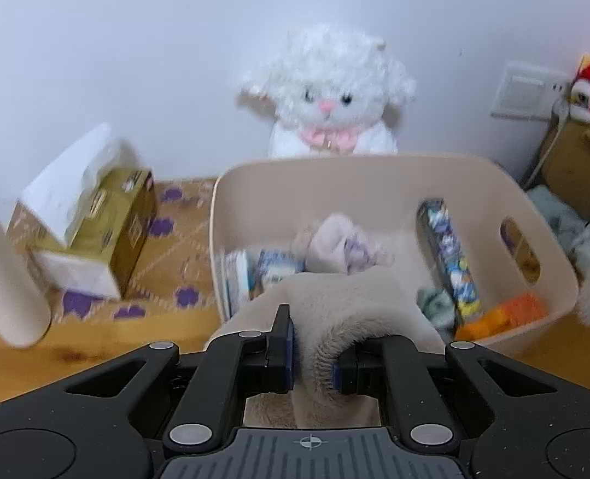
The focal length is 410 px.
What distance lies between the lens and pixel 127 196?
0.390 m

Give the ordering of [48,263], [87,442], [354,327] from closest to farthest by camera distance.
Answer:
[87,442] → [354,327] → [48,263]

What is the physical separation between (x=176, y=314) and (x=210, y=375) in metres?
0.335

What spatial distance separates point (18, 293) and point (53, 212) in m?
0.080

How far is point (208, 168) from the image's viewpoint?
0.455 metres

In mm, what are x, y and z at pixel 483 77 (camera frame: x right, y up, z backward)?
(242, 210, -457)

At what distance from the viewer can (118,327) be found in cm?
37.4

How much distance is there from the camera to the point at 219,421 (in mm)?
65

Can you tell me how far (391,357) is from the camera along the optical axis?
0.087 meters

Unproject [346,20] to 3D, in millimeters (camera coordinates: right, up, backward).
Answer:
(50, 220, -365)

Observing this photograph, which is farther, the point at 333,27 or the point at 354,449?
the point at 333,27

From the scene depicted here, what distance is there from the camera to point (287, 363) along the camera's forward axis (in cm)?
9.5

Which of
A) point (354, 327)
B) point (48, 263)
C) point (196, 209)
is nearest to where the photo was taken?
point (354, 327)

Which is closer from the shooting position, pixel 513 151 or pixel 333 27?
pixel 333 27

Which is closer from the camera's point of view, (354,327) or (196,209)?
(354,327)

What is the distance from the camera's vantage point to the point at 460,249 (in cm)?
45.2

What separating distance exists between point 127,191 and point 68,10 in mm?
193

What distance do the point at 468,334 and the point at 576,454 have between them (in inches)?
13.25

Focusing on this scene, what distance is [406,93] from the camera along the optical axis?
442 millimetres

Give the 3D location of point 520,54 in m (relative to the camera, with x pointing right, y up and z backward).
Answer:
(0.301, 0.249, -0.446)

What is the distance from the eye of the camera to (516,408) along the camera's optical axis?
6.3 cm

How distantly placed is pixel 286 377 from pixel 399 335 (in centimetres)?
3.1

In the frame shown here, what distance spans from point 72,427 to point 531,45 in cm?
59.9
